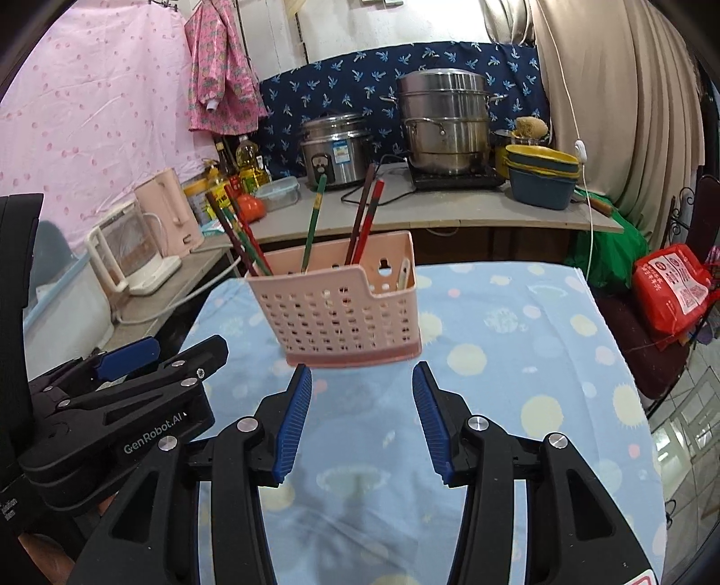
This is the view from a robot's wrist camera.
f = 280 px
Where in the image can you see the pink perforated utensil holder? [342, 310]
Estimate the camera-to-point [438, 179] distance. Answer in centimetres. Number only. 72.5
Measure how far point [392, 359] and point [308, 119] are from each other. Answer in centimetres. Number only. 109.4
